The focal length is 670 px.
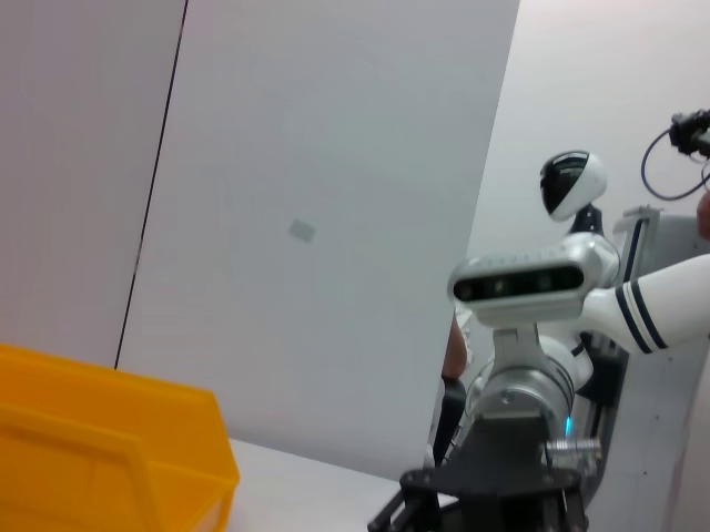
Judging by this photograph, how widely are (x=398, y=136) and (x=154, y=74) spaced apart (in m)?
0.315

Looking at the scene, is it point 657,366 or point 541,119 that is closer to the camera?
point 657,366

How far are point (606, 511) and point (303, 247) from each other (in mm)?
1555

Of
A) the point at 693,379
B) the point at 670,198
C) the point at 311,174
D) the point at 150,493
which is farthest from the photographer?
the point at 670,198

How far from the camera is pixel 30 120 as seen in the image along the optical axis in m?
0.854

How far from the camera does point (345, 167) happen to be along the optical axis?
838mm

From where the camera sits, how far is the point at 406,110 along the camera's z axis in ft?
2.735

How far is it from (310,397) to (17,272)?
1.308 ft

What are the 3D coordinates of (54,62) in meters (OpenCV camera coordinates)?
(-0.366, -0.258, 0.854)

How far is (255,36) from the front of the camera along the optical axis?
2.769 feet

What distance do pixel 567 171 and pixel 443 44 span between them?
1.262 m

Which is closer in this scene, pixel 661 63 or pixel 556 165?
pixel 556 165

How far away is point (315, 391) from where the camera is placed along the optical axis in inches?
33.26

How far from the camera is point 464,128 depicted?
2.722ft

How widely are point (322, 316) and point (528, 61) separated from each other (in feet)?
6.298

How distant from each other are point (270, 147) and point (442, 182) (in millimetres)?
218

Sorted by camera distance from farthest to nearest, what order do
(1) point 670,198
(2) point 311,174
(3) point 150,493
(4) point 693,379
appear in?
1. (1) point 670,198
2. (4) point 693,379
3. (2) point 311,174
4. (3) point 150,493

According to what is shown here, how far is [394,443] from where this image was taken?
2.760ft

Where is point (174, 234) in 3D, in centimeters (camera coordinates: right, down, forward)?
(-21.7, -4.3, 85.0)

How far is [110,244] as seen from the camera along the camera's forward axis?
85.0cm

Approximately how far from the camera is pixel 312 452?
0.847 meters

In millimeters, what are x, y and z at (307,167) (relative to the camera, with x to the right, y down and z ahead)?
(-49, -126, 841)
